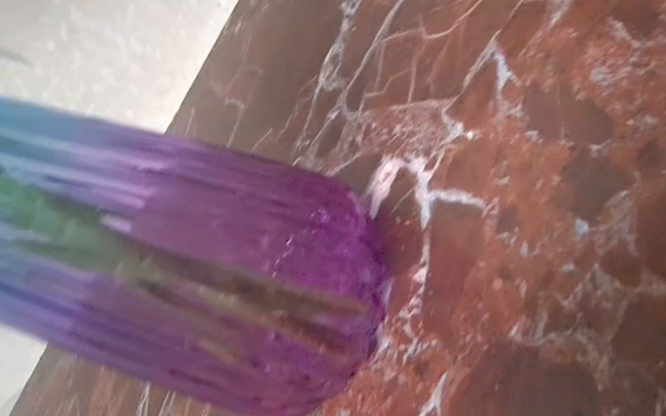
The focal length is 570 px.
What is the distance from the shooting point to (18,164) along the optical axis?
19.0 centimetres

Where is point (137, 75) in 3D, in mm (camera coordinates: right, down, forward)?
(-195, -128, 586)

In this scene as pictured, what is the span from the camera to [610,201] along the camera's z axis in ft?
0.62

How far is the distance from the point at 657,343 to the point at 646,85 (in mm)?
81

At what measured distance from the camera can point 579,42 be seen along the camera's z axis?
0.22 m

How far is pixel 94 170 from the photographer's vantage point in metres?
0.20

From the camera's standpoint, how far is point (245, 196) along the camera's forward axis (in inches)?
9.20

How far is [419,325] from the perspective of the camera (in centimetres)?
24.5

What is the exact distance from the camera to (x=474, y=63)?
0.26 meters

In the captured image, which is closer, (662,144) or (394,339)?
(662,144)

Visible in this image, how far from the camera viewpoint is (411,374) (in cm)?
24.1

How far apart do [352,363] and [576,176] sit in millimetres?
118

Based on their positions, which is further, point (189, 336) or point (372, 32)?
point (372, 32)

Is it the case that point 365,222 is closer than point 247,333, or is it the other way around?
point 247,333

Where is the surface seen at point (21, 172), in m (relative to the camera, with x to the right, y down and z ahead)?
(-0.097, -0.012, 0.190)

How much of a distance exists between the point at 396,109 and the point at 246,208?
4.22 inches

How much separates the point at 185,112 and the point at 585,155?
1.399 ft
